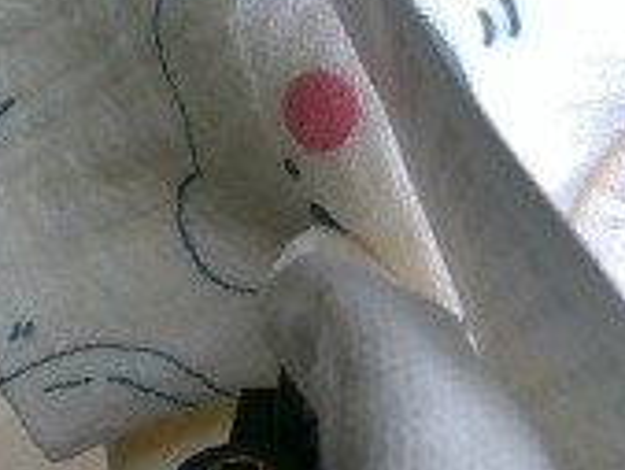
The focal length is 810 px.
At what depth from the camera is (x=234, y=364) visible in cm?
11.2

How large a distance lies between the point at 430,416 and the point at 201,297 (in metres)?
0.049

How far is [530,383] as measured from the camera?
0.072 m

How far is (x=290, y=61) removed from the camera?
0.088 metres

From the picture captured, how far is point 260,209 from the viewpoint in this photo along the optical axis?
9.8cm

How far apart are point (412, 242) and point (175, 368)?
0.145 feet

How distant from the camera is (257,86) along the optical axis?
90mm

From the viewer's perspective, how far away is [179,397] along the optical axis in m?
0.117

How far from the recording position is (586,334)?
0.223 feet

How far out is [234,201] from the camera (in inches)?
3.92

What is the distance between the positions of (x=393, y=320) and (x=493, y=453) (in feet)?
0.054

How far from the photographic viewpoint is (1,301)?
11.3cm

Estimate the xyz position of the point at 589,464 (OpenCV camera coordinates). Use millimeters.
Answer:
(24, 20, 67)

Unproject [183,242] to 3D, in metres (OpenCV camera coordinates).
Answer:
(-0.017, 0.001, 0.105)

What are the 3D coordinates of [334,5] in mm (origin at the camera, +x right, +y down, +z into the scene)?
(2, -24, 85)
